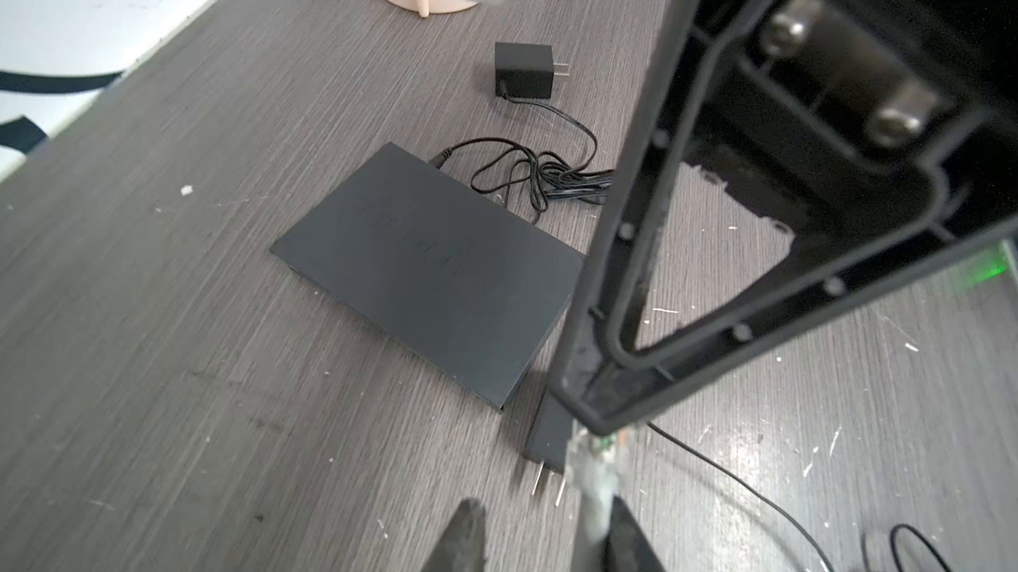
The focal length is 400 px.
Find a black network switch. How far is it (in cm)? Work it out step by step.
Pixel: (429, 268)
Edges: (385, 332), (477, 194)
Apparent span = √((477 - 385)² + (332 - 194)²) = 166 px
Real span ≈ 10.2 cm
Distance from the camera = focal length × real span / apparent span = 400 × 10.2 / 166 = 24.6 cm
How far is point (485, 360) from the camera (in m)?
0.214
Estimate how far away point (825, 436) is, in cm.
24.1
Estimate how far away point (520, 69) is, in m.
0.329
